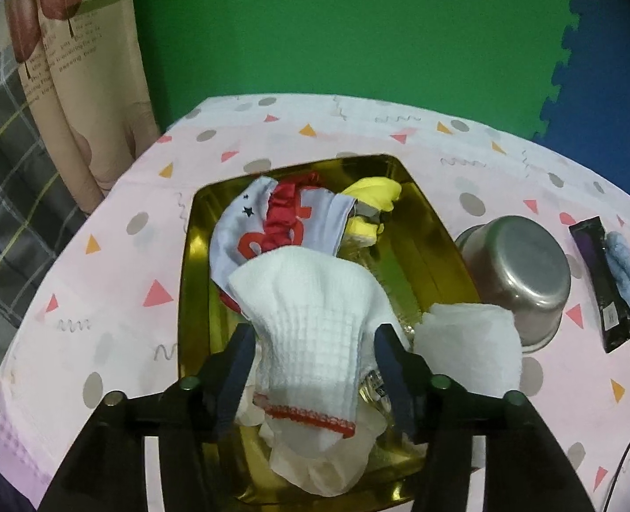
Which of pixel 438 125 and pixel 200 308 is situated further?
pixel 438 125

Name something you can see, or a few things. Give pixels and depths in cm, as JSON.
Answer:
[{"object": "red cuff", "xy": [312, 313], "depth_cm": 11.5}, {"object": "folded white cloth", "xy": [471, 349], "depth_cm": 9.8}, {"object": "upturned steel bowl", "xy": [519, 269], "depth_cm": 15.7}, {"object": "gold tray", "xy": [426, 242], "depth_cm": 19.0}]

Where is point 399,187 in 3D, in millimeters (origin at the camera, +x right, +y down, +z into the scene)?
(68, -55, 207)

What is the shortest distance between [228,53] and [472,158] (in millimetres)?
447

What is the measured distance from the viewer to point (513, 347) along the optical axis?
95 mm

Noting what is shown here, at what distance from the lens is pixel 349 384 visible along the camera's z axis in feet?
0.329

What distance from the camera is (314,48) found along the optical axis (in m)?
0.350

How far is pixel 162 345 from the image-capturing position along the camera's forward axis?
7.09 inches

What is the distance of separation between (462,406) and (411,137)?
339mm

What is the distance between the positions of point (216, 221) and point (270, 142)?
15.3 centimetres

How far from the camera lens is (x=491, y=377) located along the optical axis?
0.092 metres

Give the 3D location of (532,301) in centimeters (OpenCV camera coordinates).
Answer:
(15.4, 3.1, 14.5)

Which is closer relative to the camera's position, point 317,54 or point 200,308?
point 200,308

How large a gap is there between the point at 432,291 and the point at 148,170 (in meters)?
0.378

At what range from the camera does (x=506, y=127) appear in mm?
339

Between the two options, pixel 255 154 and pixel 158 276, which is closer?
pixel 158 276

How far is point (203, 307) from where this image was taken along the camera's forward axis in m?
0.174

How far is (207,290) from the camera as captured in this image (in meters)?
0.187
